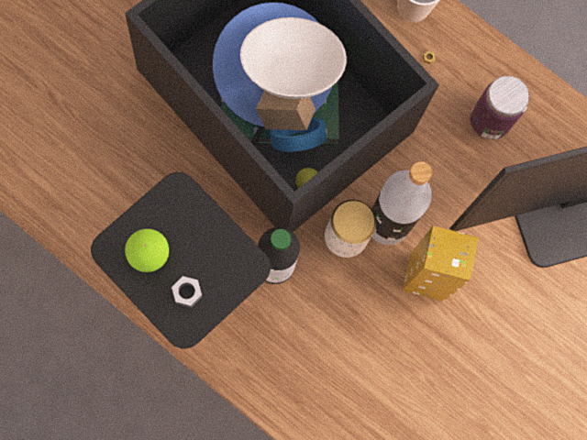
Looking at this photo, what's the depth of the jar @ 499,107 (m)? Answer in a sentence.
The jar @ 499,107 has a depth from the camera of 1.64 m.
What's the spatial distance between the bowl @ 293,58 and the box @ 440,263 (m)? Tell me briefly.
The bowl @ 293,58 and the box @ 440,263 are 0.41 m apart.
Need depth of the bowl @ 293,58 from the camera. Use m. Tell me briefly.
The depth at the bowl @ 293,58 is 1.61 m.
Guess how far the bottle @ 402,203 is from the lens. Use m. Answer in a sentence.
The distance between the lens and the bottle @ 402,203 is 1.49 m.
How far is the spot at 295,28 from where the picture was taken (m)? Answer in a sentence.
The range from the camera to the spot at 295,28 is 1.62 m.
Depth to the spot at 558,162, please. Use m. Answer in a sentence.
Looking through the camera, the spot at 558,162 is about 1.30 m away.
Estimate the distance that separates the jar @ 499,107 and the bottle @ 402,203. Use m. Tell me briefly.
From the jar @ 499,107 to the bottle @ 402,203 it is 0.28 m.
The box @ 440,263 — depth (m)? Answer in a sentence.
Along the camera's viewing axis, the box @ 440,263 is 1.50 m out.
